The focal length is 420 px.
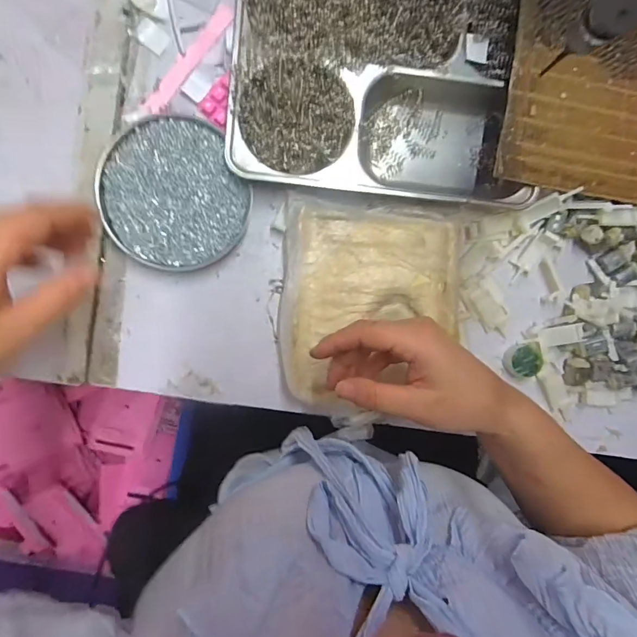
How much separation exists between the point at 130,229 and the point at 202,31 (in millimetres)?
195

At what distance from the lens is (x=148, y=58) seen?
0.39 metres

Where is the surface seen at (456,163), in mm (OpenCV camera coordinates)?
(135, -152, 414)

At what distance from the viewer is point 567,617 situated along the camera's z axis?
21.5 cm

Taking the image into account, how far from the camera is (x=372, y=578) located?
0.24 metres

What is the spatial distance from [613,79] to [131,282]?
483 mm

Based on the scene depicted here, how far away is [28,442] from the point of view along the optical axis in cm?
84.3

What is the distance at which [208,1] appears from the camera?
1.277 feet

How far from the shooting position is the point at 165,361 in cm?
41.7

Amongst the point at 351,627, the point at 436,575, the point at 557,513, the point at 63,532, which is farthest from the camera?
the point at 63,532

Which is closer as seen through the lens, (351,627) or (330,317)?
(351,627)

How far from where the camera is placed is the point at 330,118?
1.204 ft

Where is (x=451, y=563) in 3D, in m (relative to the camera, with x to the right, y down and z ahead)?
(0.080, 0.147, 0.253)

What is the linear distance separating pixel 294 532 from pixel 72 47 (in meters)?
0.45

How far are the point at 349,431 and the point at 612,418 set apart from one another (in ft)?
0.92

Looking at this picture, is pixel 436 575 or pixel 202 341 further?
pixel 202 341

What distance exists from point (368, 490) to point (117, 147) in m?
0.36

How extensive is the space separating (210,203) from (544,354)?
358 mm

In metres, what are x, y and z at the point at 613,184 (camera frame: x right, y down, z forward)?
(0.274, -0.124, 0.392)

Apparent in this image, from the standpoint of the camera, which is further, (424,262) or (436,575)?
(424,262)

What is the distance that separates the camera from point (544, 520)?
366 mm

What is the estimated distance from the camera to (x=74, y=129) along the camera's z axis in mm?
388

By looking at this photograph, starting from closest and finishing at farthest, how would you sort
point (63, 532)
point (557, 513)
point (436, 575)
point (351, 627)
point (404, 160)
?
point (351, 627)
point (436, 575)
point (557, 513)
point (404, 160)
point (63, 532)
